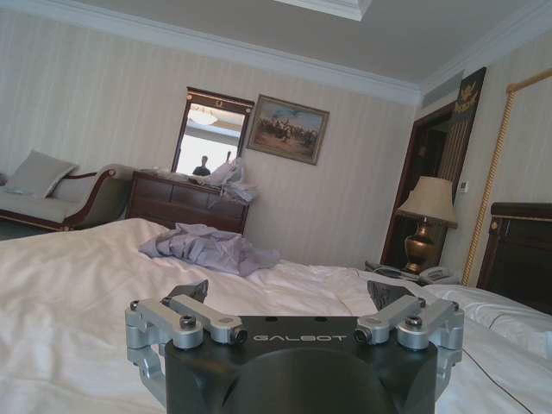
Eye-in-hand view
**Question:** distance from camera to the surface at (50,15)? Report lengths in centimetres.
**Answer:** 346.8 cm

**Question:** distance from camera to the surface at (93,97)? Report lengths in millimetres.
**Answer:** 3523 mm

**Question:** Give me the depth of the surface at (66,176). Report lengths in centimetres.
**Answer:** 346.1 cm

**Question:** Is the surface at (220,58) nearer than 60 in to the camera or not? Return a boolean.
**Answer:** False

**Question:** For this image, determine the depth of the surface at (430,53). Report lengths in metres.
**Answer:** 2.929 m

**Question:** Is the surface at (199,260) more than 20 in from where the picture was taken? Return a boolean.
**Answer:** True

